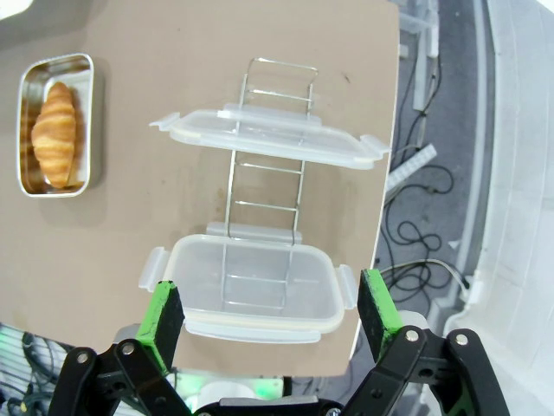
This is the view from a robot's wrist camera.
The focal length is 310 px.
[request] Straight-line distance, the point at x=215, y=230 to the point at x=99, y=267 (cm)?
[reply] Approximately 18.9 cm.
[request] Which one is closer up, the point at x=22, y=321 or the point at x=420, y=237?
[reply] The point at x=22, y=321.
[request] What's the range from the camera to the point at x=99, y=267 (cm)?
[reply] Approximately 41.3 cm.
[request] How far off is the point at x=425, y=158 from whoever took this picture (cm)?
[reply] Approximately 132.7 cm.
[request] What depth does the camera see the point at x=64, y=81 at (cm)?
[reply] Approximately 35.6 cm.
